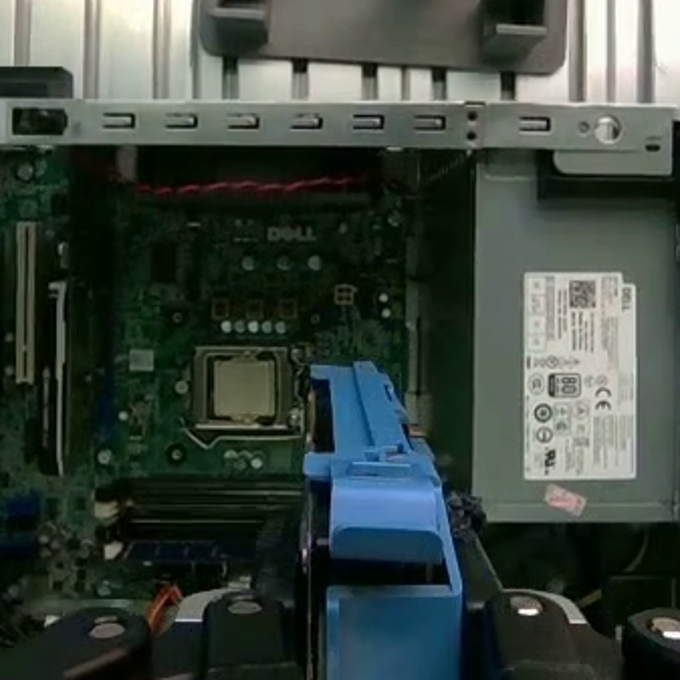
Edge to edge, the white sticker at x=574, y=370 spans 4.2 cm.
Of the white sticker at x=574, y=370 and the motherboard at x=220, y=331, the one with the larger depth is the motherboard.
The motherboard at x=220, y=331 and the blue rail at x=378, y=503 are 30.7 cm apart.
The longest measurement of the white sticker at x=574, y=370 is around 7.8 cm.
